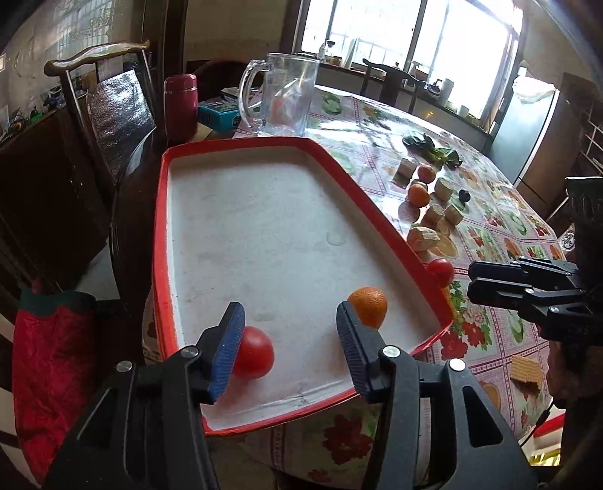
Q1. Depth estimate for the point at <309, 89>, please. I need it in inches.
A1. ~11.5 in.

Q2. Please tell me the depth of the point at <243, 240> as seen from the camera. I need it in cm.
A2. ~20.7 cm.

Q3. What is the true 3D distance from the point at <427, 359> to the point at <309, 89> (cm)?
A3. ~37.2 cm.

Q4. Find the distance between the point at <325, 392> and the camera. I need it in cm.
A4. ~13.1 cm.

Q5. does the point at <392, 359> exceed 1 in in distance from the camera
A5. Yep.

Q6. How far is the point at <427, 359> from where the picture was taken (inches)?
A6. ~6.1 in.

